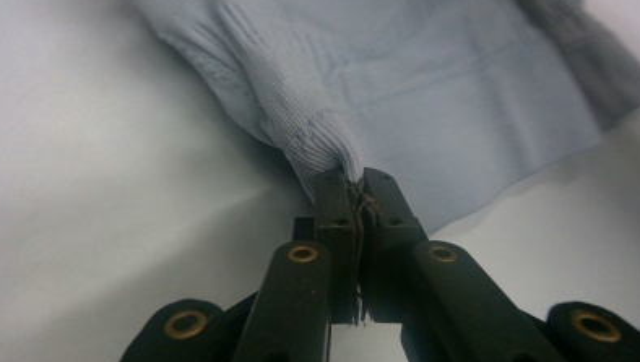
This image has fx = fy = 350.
Please report the distance between the lens and the point at (75,314).
Answer: Looks like 10.1 cm.
I want to know how far the point at (150,146) is from the camera.
Answer: The point at (150,146) sits about 12.8 cm away.
Does the gap between the lens and the point at (185,185) exceed 20 cm?
Answer: No.
which one closer to camera, the point at (462,278) or the point at (624,101)?
Answer: Pretty sure it's the point at (462,278).
Which is nearer to the camera, would you say: the point at (143,284) or the point at (25,20)?
Answer: That's the point at (143,284).
Please give distance of the point at (150,146) from the point at (624,101).
Answer: Somewhere around 28.2 cm.
Distance from the point at (462,278) to the point at (143,284)?
Answer: Best guess: 9.4 cm.
